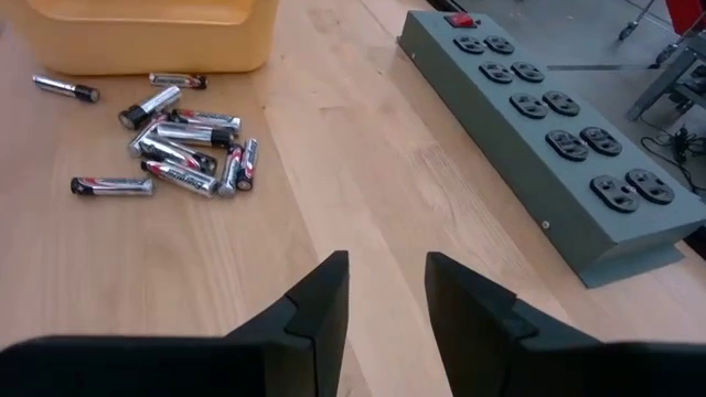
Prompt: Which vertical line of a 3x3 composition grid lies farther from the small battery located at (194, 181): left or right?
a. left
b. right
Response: b

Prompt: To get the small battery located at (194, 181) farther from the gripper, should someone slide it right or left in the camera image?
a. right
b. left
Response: b

